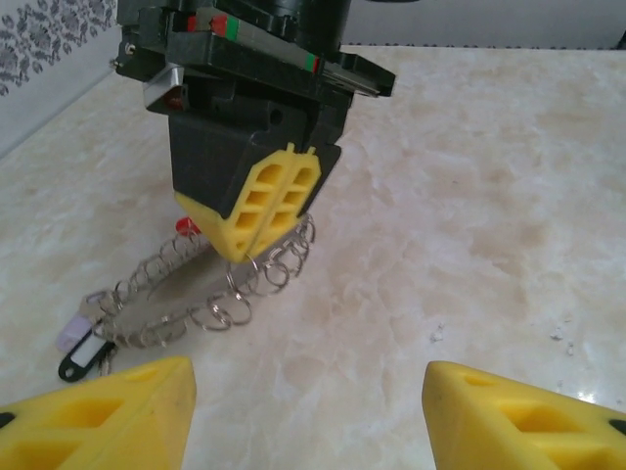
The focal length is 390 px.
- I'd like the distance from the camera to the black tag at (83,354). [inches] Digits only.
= 10.1
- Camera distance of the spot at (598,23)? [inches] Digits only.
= 20.3
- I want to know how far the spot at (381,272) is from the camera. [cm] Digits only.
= 28.2
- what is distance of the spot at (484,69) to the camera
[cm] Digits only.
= 47.0
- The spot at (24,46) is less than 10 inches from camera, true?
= Nope
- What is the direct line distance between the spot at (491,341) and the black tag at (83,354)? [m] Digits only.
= 0.267
